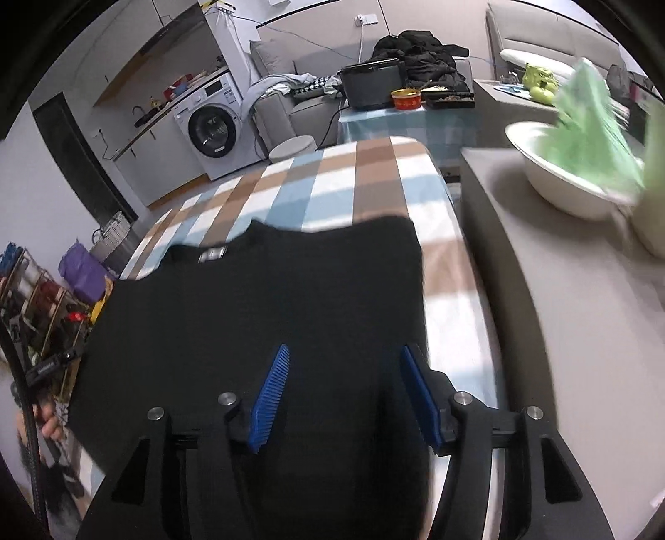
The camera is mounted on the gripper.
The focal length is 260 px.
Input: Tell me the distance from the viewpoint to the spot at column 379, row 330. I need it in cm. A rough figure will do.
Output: 18
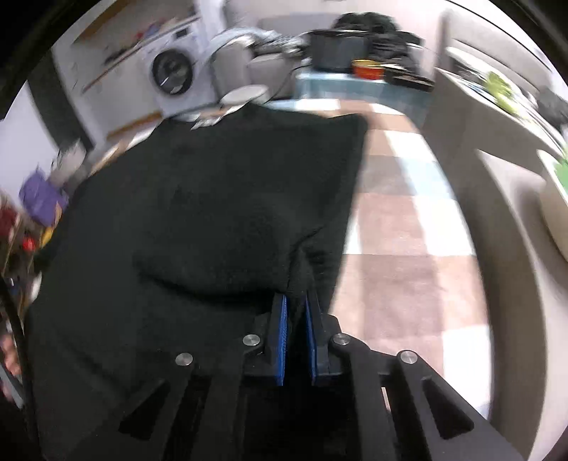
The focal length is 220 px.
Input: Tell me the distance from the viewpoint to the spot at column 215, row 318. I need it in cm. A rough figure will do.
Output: 14
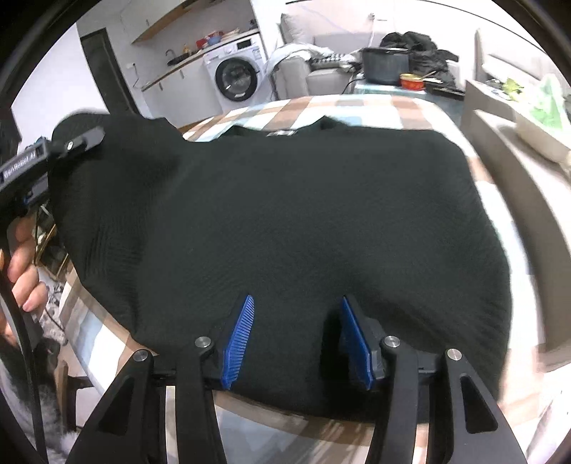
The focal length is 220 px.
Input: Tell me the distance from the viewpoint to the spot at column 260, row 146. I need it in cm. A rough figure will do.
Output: 25
